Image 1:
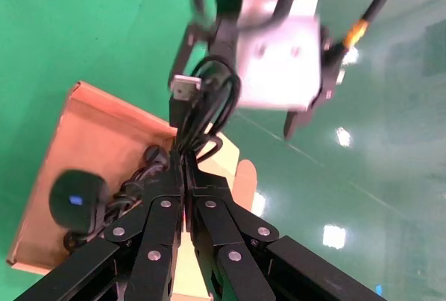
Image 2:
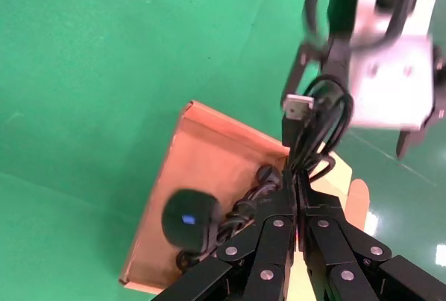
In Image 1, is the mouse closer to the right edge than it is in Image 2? no
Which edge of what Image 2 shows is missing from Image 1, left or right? left
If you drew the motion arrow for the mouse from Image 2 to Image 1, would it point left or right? left
